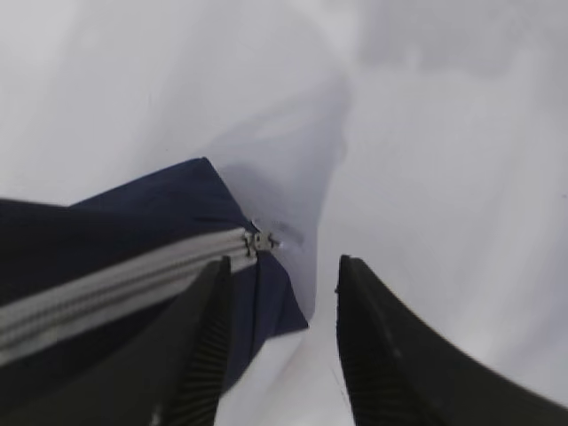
How far away does the surface at (x=541, y=77) sit from the point where this was shot?
(a) 9.5 inches
(b) 19.6 inches
(c) 40.2 inches
Answer: (a)
Find the depth of the surface at (x=260, y=378).
(a) 19.2 inches
(b) 6.2 inches
(c) 10.9 inches
(d) 3.5 inches
Answer: (c)
What is the Euclidean distance between the surface at (x=487, y=209) and the surface at (x=541, y=77)?
(a) 3.1 inches
(b) 1.4 inches
(c) 0.6 inches
Answer: (a)
When you look at this picture and think about how far things are from the camera, which would you say is nearer, the surface at (x=178, y=68) or the surface at (x=538, y=67)?
(a) the surface at (x=178, y=68)
(b) the surface at (x=538, y=67)
Answer: (b)
how far between the surface at (x=65, y=394) and the surface at (x=538, y=67)
(a) 18.2 inches
(b) 3.5 inches
(c) 10.6 inches
(d) 6.1 inches
Answer: (c)
